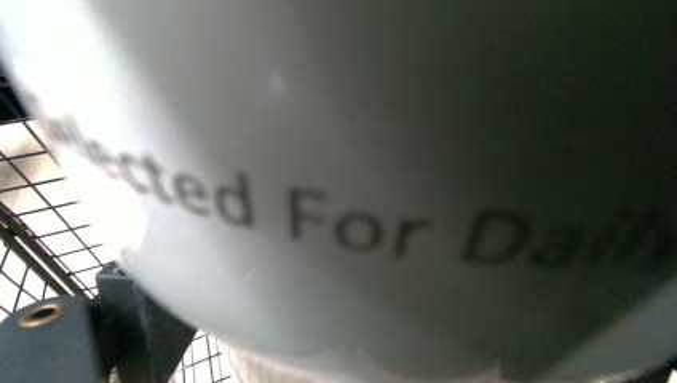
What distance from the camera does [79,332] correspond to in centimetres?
6.0

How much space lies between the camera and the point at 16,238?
0.139 metres

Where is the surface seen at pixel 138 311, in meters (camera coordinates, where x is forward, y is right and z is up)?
(0.069, -0.040, -0.024)

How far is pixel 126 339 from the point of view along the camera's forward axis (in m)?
0.071

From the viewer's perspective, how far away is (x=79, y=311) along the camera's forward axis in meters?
0.065

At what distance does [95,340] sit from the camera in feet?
0.197

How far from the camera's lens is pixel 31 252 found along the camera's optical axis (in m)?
0.145

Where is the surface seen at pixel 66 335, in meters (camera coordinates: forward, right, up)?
(0.060, -0.047, -0.025)

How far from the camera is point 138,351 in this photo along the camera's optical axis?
7.2cm

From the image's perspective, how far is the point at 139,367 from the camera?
7.3 cm

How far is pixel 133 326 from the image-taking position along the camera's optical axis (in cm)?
7.0

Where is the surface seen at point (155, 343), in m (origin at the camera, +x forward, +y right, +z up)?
(0.073, -0.038, -0.032)
